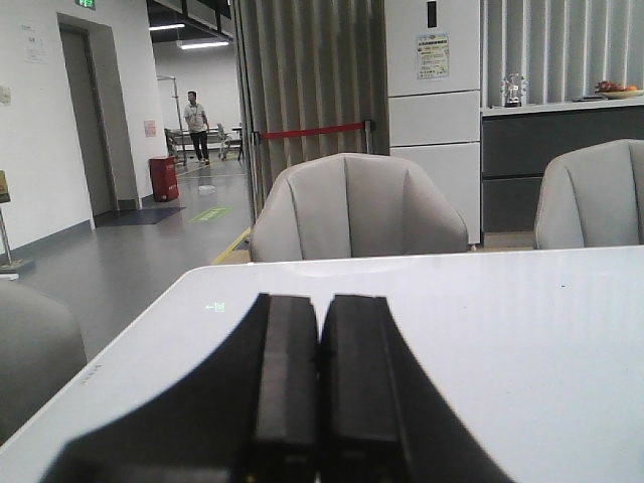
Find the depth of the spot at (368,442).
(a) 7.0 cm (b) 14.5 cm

a

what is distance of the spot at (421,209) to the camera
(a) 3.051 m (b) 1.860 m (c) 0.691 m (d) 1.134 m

d

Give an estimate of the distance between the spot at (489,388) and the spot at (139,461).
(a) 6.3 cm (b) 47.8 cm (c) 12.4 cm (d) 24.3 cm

b

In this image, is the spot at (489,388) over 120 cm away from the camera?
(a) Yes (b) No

b

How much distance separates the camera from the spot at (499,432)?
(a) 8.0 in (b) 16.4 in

b

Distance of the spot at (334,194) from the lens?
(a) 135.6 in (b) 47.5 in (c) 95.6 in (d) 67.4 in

b

